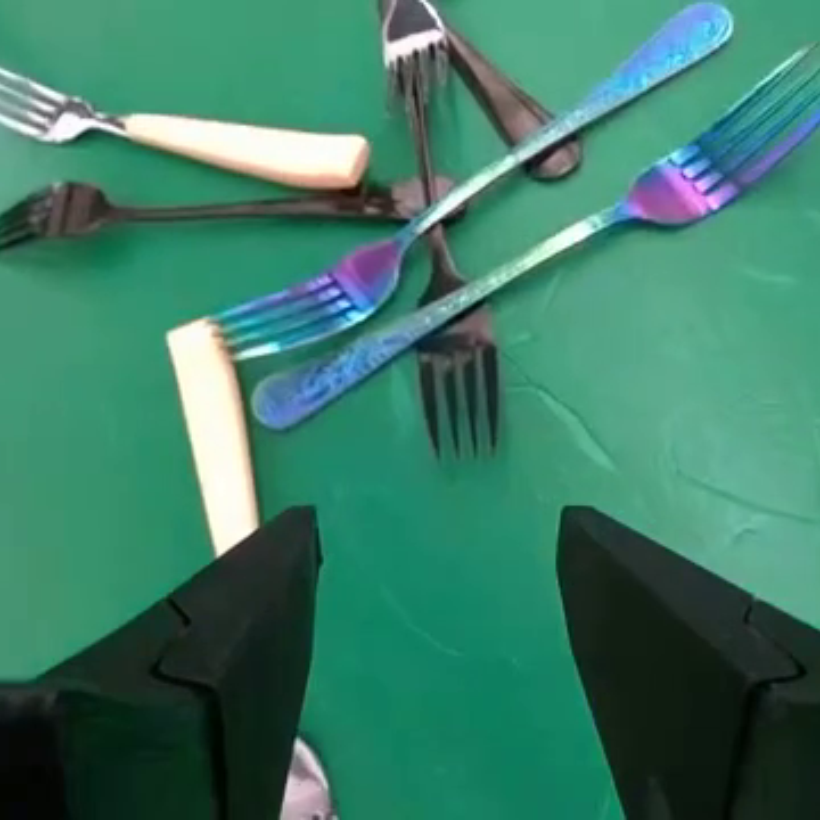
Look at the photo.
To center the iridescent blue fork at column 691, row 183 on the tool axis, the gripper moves 9.1 centimetres to the right and 4.3 centimetres up.
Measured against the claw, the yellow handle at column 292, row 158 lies left.
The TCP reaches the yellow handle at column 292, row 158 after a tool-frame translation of 3.8 centimetres to the left, 4.9 centimetres up and 18.8 centimetres forward.
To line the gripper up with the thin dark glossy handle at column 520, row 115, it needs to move 4.3 centimetres to the right.
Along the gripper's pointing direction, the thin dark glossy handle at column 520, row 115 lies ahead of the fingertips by 18.5 centimetres.
